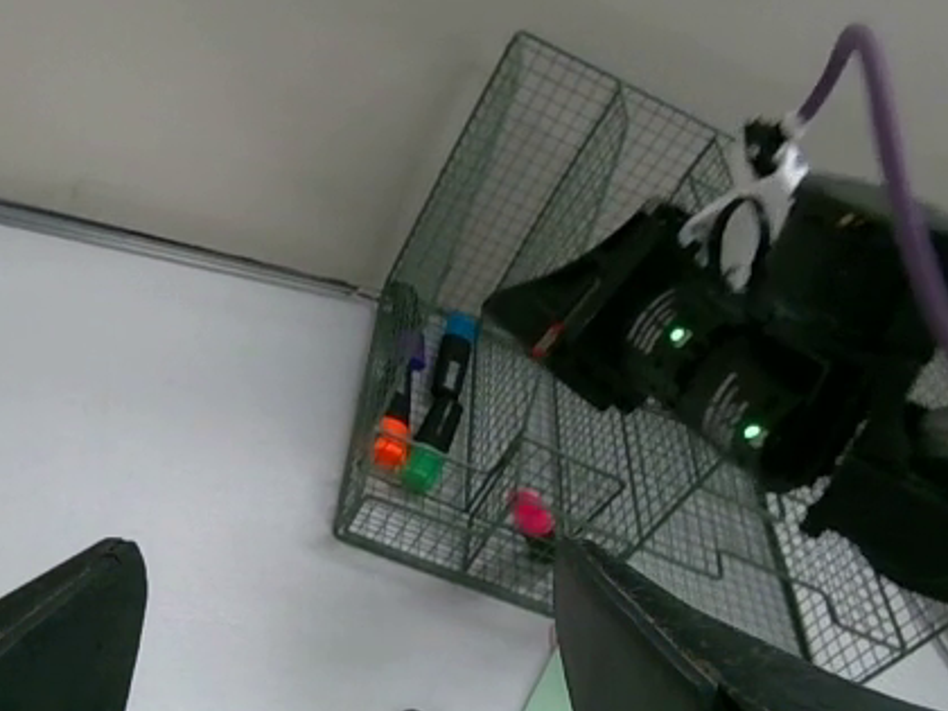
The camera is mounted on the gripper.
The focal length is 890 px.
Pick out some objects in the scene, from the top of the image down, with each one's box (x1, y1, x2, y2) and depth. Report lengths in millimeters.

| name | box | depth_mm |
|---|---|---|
| orange and black marker | [372, 363, 413, 472] | 633 |
| pink object | [510, 488, 555, 539] | 570 |

